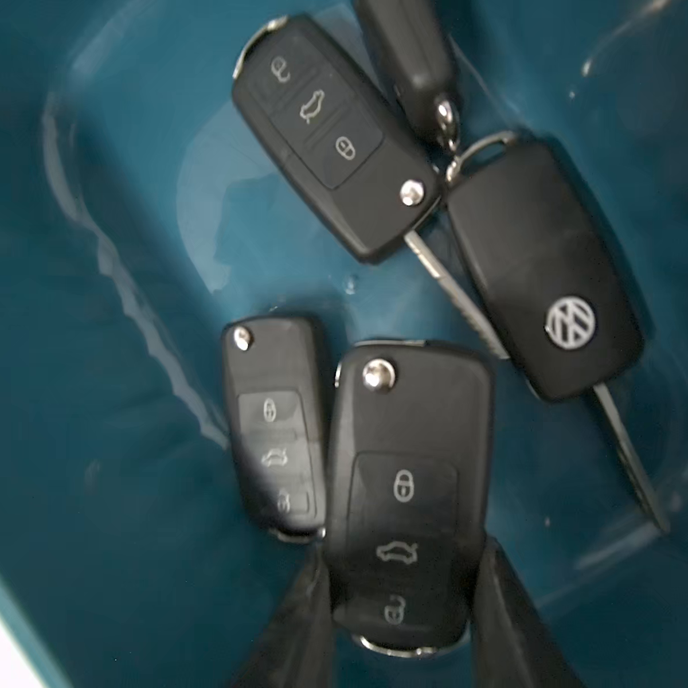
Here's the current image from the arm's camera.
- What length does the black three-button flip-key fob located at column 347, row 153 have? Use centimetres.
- 6.6 centimetres
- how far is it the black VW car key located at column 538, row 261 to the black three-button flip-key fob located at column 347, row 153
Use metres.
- 0.057 metres
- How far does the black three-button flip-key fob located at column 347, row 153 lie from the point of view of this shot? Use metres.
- 0.104 metres
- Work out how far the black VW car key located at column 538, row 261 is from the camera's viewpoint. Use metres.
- 0.100 metres
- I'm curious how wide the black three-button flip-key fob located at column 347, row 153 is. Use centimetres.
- 3.3 centimetres
